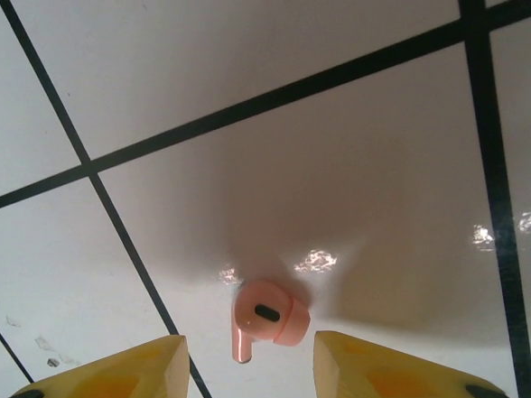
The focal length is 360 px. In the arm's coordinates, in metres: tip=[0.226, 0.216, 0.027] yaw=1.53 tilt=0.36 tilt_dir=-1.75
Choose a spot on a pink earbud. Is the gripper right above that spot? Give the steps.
Pink earbud: pixel (266, 313)
Where the gripper would land: (255, 339)
Gap right in the picture ≈ 0.003 m
Gap up in the picture ≈ 0.008 m
Picture right, in the arm's axes = (cos(yaw), sin(yaw)) = (cos(1.53), sin(1.53)) = (0.041, 0.999)
Picture up, in the arm's axes = (-sin(yaw), cos(yaw)) = (-0.999, 0.041)
Move = gap right · picture right + gap up · picture up = 0.003 · (0.041, 0.999) + 0.008 · (-0.999, 0.041) = (-0.008, 0.003) m
Goal = tip + move = (0.226, 0.216) + (-0.008, 0.003) = (0.218, 0.219) m
Length of the move = √((-0.008)² + 0.003²) = 0.009 m
Lined up (within 0.02 m)? 0.009 < 0.02, so yes
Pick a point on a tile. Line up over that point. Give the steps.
Tile: pixel (138, 68)
Where the gripper would land: (255, 339)
Gap right in the picture ≈ -0.033 m
Gap up in the picture ≈ 0.069 m
Picture right, in the arm's axes = (cos(yaw), sin(yaw)) = (cos(1.53), sin(1.53)) = (0.041, 0.999)
Picture up, in the arm's axes = (-sin(yaw), cos(yaw)) = (-0.999, 0.041)
Move = gap right · picture right + gap up · picture up = -0.033 · (0.041, 0.999) + 0.069 · (-0.999, 0.041) = (-0.070, -0.030) m
Goal = tip + move = (0.226, 0.216) + (-0.070, -0.030) = (0.156, 0.186) m
Length of the move = √((-0.070)² + (-0.030)²) = 0.076 m
Lined up already (within 0.02 m)? 0.076 ≥ 0.02, so no
